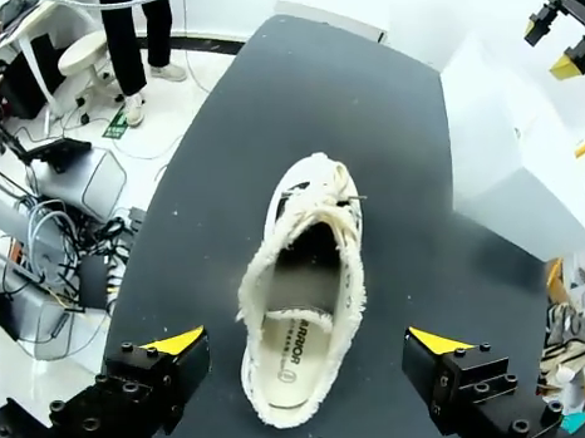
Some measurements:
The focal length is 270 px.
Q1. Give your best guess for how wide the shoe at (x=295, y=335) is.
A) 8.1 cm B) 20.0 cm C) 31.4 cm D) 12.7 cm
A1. A) 8.1 cm

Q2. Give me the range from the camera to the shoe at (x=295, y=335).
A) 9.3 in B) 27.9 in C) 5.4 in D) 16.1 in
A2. A) 9.3 in

